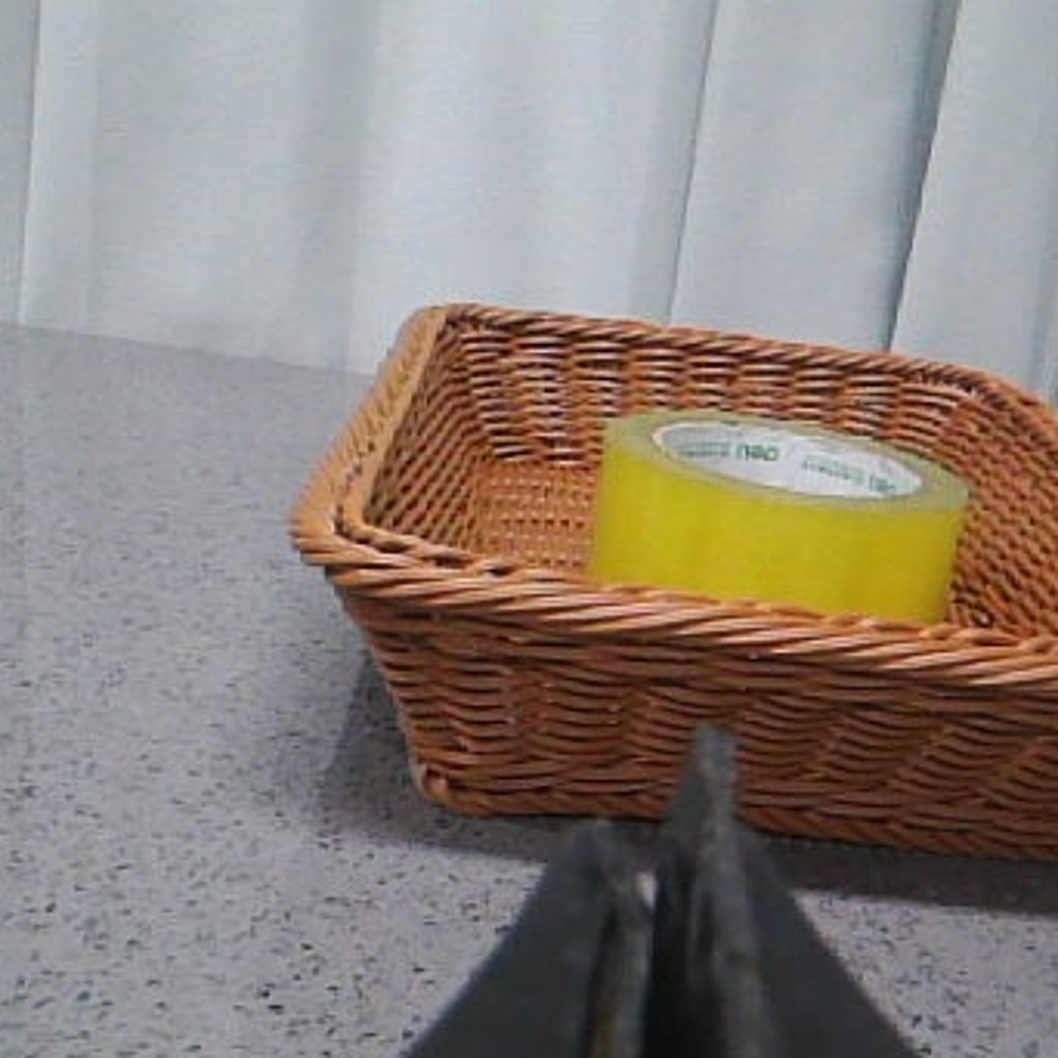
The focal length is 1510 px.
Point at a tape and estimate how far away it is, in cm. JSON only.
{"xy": [716, 505], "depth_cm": 40.7}
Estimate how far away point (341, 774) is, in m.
0.356
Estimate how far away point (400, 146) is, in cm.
73.2
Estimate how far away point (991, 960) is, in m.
0.323
